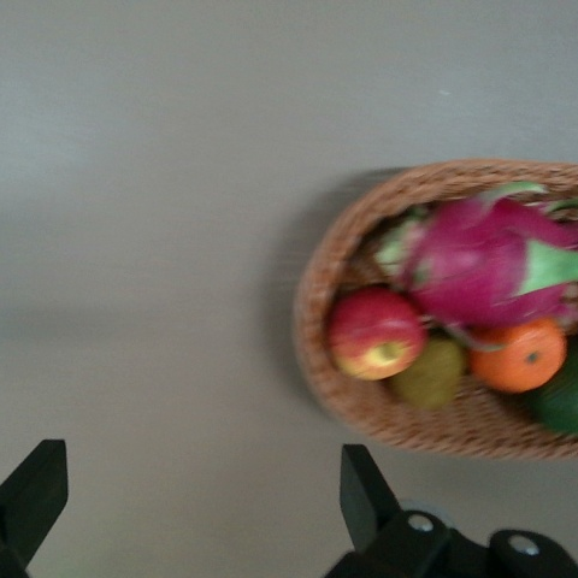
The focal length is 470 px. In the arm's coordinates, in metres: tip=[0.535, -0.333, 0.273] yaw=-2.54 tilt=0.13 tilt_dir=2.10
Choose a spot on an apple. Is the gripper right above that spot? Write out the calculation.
Apple: at (376, 331)
Going straight down, the gripper lands at: (225, 296)
Offset right in the image ≈ 0.119 m
Offset up in the image ≈ -0.012 m
Image right, in the arm's axes = (cos(yaw), sin(yaw)) = (cos(-2.54), sin(-2.54)) = (-0.824, -0.566)
Image up, in the arm's axes = (-sin(yaw), cos(yaw)) = (0.566, -0.824)
Move = offset right × image right + offset up × image up = 0.119 × (-0.824, -0.566) + (-0.012) × (0.566, -0.824) = (-0.105, -0.057) m
New position = tip + move = (0.535, -0.333) + (-0.105, -0.057) = (0.430, -0.390) m
Distance to move = √((-0.105)² + (-0.057)²) = 0.119 m
Lined up (within 0.02 m)? 0.119 ≥ 0.02, so no
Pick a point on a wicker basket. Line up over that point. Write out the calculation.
Wicker basket: at (483, 424)
Going straight down, the gripper lands at: (225, 296)
Offset right in the image ≈ 0.229 m
Offset up in the image ≈ -0.111 m
Image right, in the arm's axes = (cos(yaw), sin(yaw)) = (cos(-2.54), sin(-2.54)) = (-0.824, -0.566)
Image up, in the arm's axes = (-sin(yaw), cos(yaw)) = (0.566, -0.824)
Move = offset right × image right + offset up × image up = 0.229 × (-0.824, -0.566) + (-0.111) × (0.566, -0.824) = (-0.252, -0.038) m
New position = tip + move = (0.535, -0.333) + (-0.252, -0.038) = (0.283, -0.371) m
Distance to move = √((-0.252)² + (-0.038)²) = 0.255 m
Lined up to begin with (within 0.02 m)? 0.255 ≥ 0.02, so no
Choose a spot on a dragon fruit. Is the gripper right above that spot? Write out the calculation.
Dragon fruit: at (488, 261)
Going straight down, the gripper lands at: (225, 296)
Offset right in the image ≈ 0.186 m
Offset up in the image ≈ 0.045 m
Image right, in the arm's axes = (cos(yaw), sin(yaw)) = (cos(-2.54), sin(-2.54)) = (-0.824, -0.566)
Image up, in the arm's axes = (-sin(yaw), cos(yaw)) = (0.566, -0.824)
Move = offset right × image right + offset up × image up = 0.186 × (-0.824, -0.566) + 0.045 × (0.566, -0.824) = (-0.128, -0.142) m
New position = tip + move = (0.535, -0.333) + (-0.128, -0.142) = (0.407, -0.475) m
Distance to move = √((-0.128)² + (-0.142)²) = 0.191 m
Lined up (within 0.02 m)? 0.191 ≥ 0.02, so no
